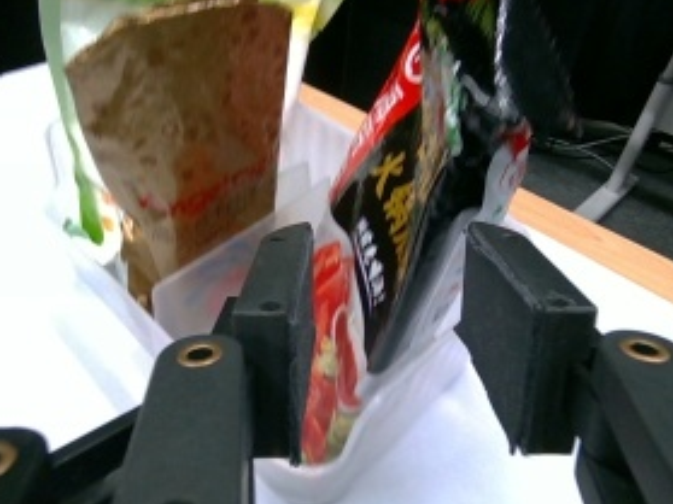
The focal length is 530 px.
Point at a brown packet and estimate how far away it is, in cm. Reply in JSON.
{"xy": [177, 78], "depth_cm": 18.4}
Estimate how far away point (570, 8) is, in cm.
154.8
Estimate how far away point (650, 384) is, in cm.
6.2
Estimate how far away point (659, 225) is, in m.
1.510
